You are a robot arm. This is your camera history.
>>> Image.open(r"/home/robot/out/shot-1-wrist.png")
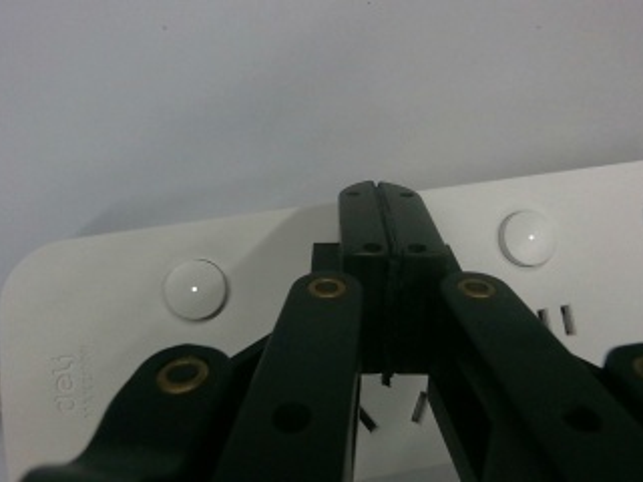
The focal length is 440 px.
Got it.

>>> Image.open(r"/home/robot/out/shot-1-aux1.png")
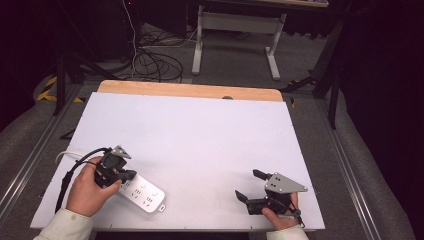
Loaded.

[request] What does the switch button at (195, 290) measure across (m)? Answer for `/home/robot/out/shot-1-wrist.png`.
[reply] About 0.014 metres.
